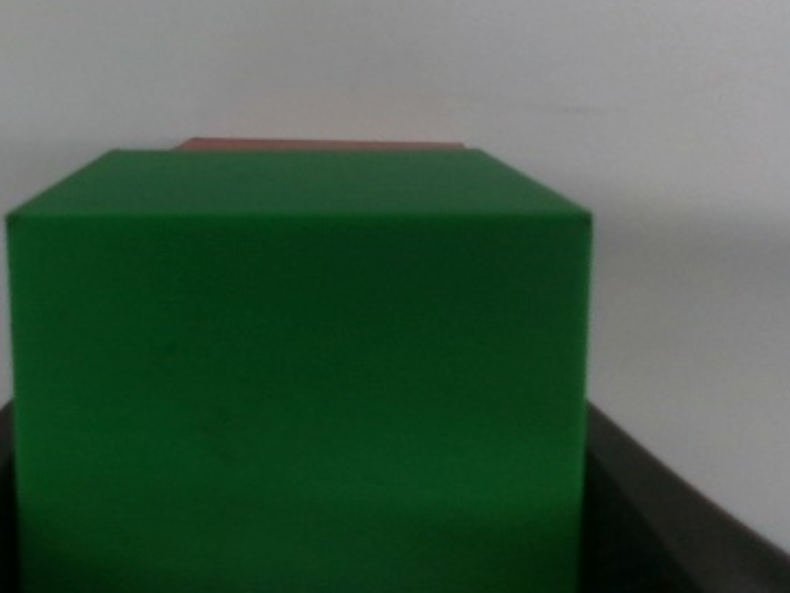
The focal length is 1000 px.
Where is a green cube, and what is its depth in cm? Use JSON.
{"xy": [298, 372], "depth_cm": 9.1}
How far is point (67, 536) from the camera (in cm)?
9.3
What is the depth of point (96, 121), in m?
0.188
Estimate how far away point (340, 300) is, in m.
0.090
